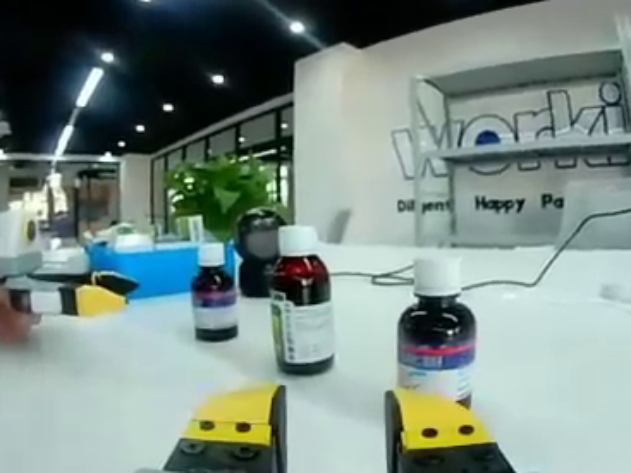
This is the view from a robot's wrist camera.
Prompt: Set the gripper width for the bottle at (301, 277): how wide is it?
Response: 43 mm

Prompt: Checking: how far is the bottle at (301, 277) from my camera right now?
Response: 264 mm

